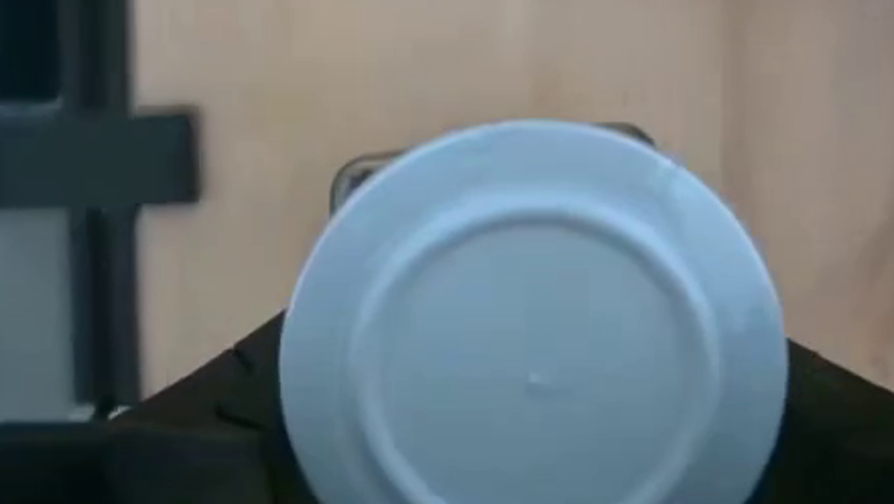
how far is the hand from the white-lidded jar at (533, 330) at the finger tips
2.0 in.
